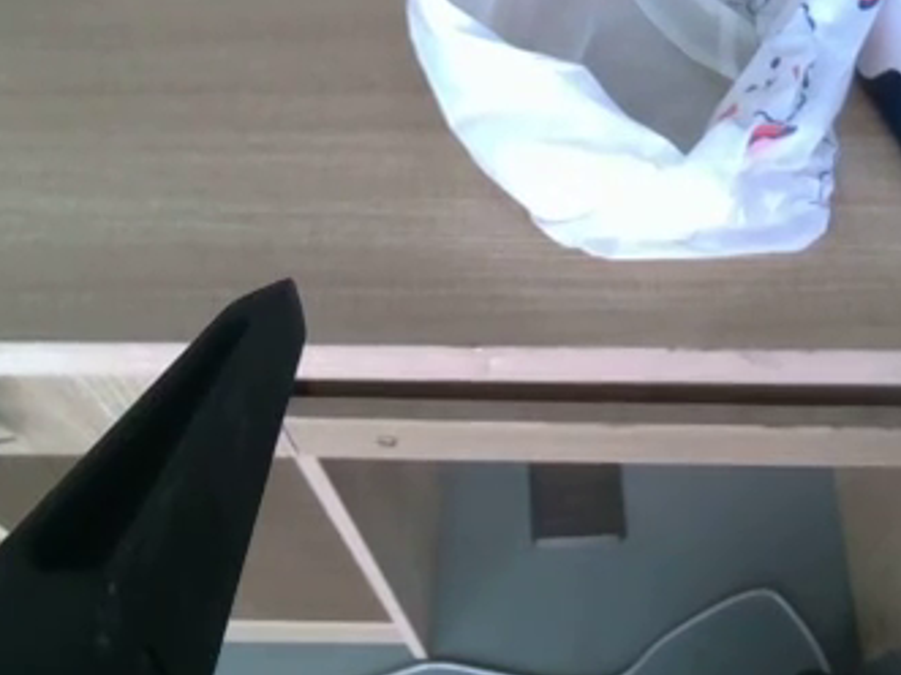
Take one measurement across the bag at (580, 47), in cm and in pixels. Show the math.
Physical span ≈ 21.2 cm
Opposite edges: (415, 47), (858, 47)
Span in the image = 858 - 415 = 443 px
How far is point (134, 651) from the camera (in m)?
0.083
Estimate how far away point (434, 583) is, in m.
1.044
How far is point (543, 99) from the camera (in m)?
0.389
